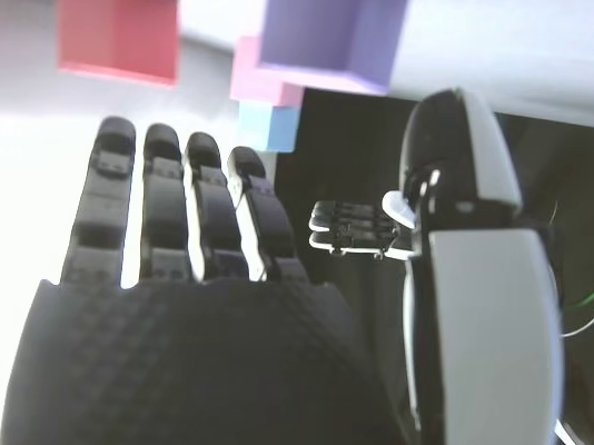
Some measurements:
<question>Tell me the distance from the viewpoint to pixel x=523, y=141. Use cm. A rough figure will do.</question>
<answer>72 centimetres</answer>
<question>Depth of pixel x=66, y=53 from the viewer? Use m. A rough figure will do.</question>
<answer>0.23 metres</answer>
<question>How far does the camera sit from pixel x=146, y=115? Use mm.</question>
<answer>455 millimetres</answer>
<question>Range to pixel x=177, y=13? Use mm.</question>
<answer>246 millimetres</answer>
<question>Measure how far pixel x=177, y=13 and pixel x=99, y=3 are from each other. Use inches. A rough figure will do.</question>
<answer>2 inches</answer>
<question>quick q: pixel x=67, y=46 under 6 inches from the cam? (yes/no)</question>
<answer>no</answer>
